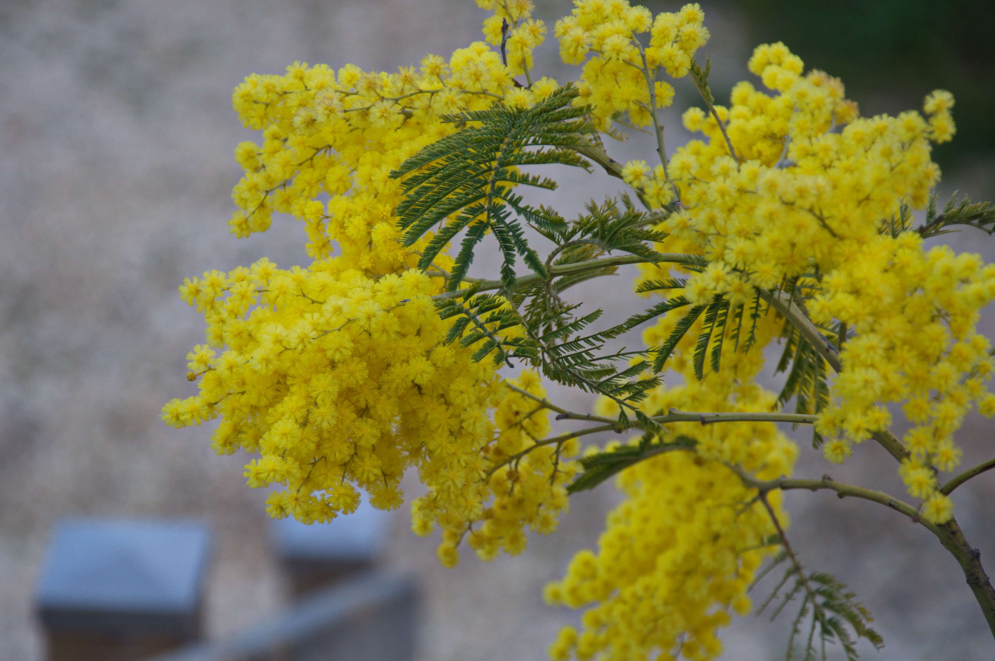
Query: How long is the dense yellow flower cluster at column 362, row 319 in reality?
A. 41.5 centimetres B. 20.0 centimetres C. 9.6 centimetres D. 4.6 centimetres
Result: B.
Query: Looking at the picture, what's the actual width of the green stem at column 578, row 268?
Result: 0.4 centimetres.
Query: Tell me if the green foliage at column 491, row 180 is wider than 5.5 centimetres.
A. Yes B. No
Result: A.
